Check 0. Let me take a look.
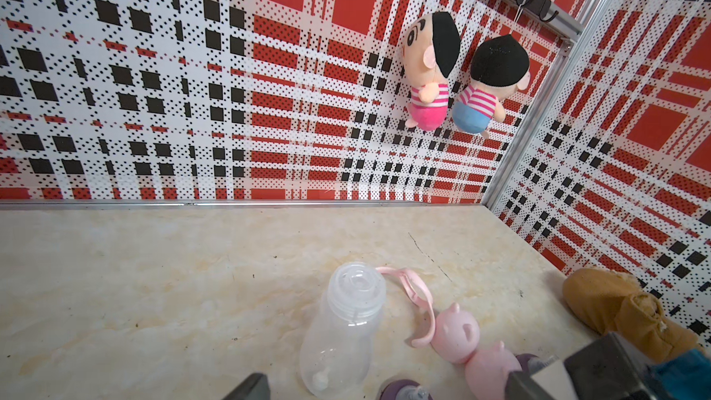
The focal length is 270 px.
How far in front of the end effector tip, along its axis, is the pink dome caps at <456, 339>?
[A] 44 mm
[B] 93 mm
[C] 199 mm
C
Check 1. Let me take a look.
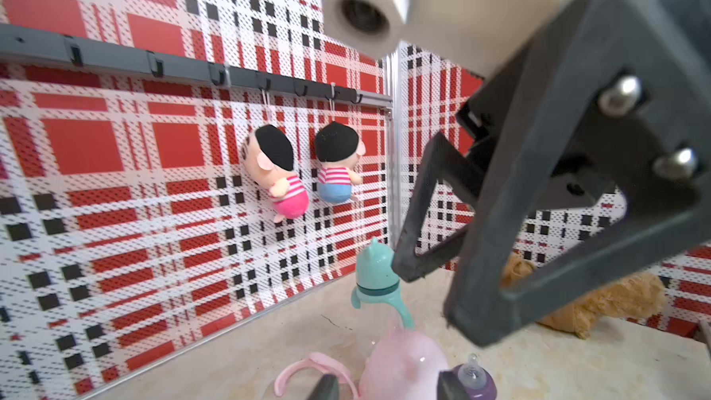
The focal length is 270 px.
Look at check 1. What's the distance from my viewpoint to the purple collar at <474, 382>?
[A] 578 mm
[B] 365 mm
B
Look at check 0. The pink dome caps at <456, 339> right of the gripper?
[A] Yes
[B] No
A
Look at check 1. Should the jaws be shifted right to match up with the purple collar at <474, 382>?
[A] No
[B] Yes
B
